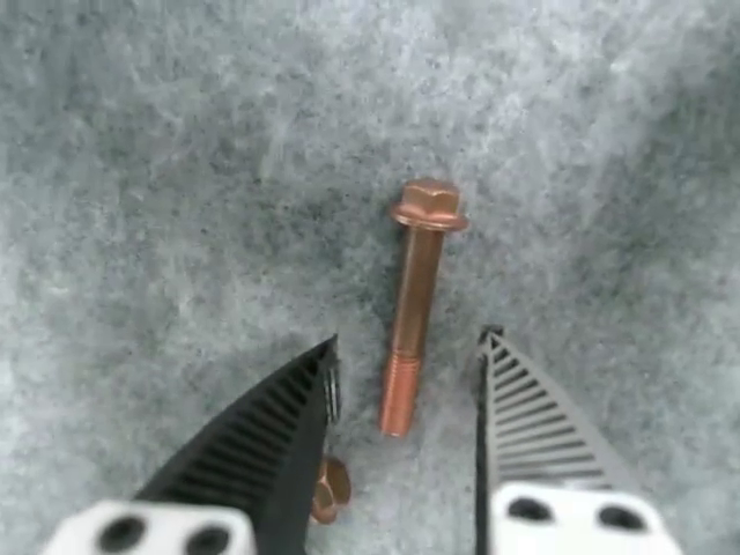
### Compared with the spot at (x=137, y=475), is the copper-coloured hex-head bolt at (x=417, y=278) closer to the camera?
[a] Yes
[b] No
[a] Yes

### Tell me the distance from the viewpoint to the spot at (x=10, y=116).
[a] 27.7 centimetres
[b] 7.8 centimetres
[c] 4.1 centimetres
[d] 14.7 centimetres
[d] 14.7 centimetres

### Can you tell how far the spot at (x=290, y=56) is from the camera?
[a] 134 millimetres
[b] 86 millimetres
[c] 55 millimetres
[a] 134 millimetres

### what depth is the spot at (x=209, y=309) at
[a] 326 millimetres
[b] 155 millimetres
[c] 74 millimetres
[b] 155 millimetres

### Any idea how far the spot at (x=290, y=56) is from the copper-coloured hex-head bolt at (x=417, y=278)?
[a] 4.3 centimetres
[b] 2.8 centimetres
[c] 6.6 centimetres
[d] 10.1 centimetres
[c] 6.6 centimetres

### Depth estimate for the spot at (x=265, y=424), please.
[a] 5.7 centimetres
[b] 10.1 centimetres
[b] 10.1 centimetres

